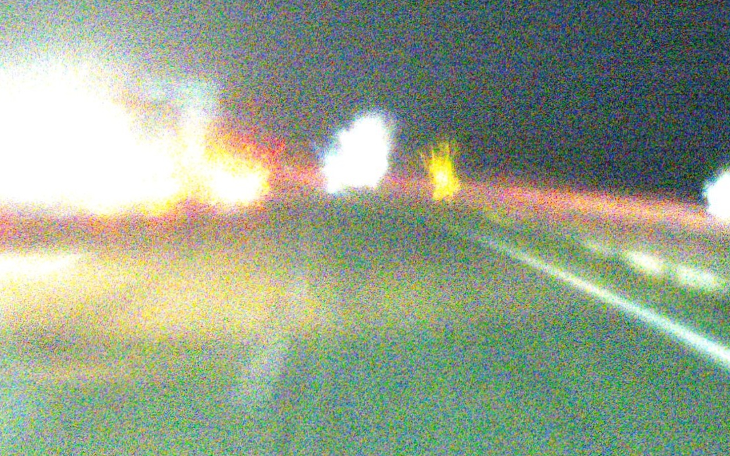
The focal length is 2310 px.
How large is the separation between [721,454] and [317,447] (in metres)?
2.16

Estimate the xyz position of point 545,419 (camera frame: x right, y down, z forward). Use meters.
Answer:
(1.07, 1.14, 13.73)

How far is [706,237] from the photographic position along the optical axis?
80.4ft

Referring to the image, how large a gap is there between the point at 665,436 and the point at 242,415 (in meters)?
2.52

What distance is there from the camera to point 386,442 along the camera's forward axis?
12.3m

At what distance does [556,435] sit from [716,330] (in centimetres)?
784

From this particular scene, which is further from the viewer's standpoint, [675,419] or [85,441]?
[675,419]

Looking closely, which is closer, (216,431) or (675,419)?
(216,431)

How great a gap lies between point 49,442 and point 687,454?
11.1ft

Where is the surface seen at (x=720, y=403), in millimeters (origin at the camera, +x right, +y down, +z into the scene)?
(2275, 1116, 14746)

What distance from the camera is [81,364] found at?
17.2 meters

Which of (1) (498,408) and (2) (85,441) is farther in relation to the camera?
(1) (498,408)

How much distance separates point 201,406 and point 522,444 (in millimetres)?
2570

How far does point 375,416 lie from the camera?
45.0ft

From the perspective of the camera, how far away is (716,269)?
27.3 metres

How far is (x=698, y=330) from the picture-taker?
835 inches

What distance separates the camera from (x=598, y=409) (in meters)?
14.4

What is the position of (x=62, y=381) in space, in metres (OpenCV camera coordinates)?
(-2.08, 1.05, 15.94)

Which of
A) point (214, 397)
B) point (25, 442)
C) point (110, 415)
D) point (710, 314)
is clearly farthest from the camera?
point (710, 314)

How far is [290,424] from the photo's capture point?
13183 millimetres

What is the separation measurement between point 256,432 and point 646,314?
11423mm

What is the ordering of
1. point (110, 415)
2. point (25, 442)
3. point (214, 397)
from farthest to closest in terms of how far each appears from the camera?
point (214, 397) > point (110, 415) > point (25, 442)

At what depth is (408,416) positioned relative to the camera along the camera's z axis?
536 inches
